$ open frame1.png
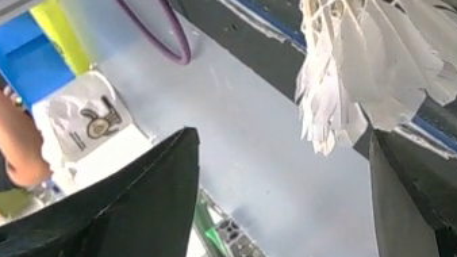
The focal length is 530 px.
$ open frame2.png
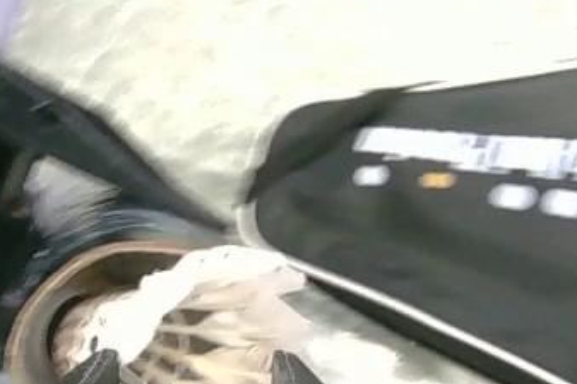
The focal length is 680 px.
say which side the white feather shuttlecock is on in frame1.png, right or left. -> Right.
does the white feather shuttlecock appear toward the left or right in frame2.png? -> Left.
